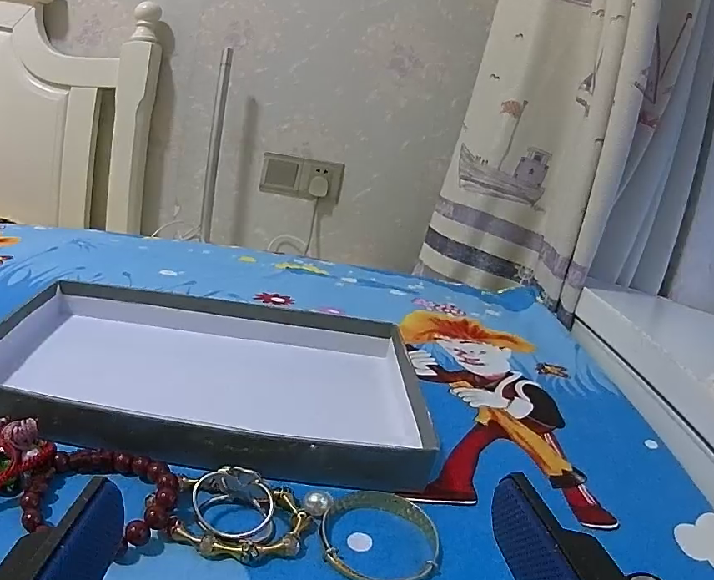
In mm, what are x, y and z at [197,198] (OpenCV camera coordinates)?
(-354, -212, 1109)

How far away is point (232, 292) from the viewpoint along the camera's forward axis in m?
0.52

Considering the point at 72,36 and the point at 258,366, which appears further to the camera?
the point at 72,36

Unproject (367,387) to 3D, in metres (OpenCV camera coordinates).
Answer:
(0.008, 0.073, 0.381)

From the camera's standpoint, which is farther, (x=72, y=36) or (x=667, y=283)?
(x=72, y=36)

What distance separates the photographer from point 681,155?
1.979ft

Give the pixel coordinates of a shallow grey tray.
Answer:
(181,431)

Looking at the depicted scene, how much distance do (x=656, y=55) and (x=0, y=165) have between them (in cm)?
131.6

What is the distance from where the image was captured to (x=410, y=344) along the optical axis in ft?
1.57

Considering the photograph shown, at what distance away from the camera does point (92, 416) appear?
9.48 inches

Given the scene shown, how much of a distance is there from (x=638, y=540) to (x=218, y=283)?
1.513 feet

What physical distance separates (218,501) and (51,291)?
0.818 ft

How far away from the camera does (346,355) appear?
42.0cm

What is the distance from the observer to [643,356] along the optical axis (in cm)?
44.9

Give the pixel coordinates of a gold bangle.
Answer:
(381, 536)

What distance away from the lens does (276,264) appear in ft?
2.07

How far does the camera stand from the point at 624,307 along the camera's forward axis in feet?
1.78

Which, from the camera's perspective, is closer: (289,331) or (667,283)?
(289,331)

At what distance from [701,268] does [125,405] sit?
78.3 cm
